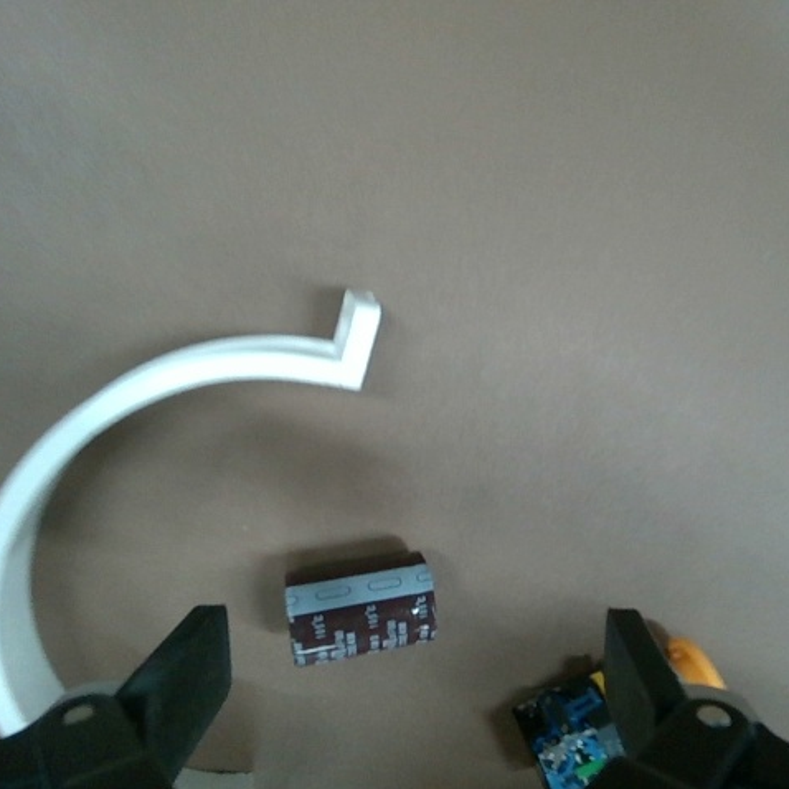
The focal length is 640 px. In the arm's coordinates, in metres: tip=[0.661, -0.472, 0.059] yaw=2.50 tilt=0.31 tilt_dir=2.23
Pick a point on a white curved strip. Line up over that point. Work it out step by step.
White curved strip: at (14, 675)
Where the gripper would land: (380, 565)
Gap right in the picture ~ -0.106 m
Gap up in the picture ~ -0.015 m
Picture right, in the arm's axes = (cos(yaw), sin(yaw)) = (cos(2.50), sin(2.50)) = (-0.801, 0.598)
Picture up, in the arm's axes = (-sin(yaw), cos(yaw)) = (-0.598, -0.801)
Move = gap right * picture right + gap up * picture up = -0.106 * (-0.801, 0.598) + (-0.015) * (-0.598, -0.801) = (0.094, -0.051) m
Target = tip + move = (0.661, -0.472) + (0.094, -0.051) = (0.755, -0.523) m
Length of the move = sqrt(0.094**2 + (-0.051)**2) = 0.107 m
Lined up already (within 0.02 m)? 0.107 >= 0.02, so no
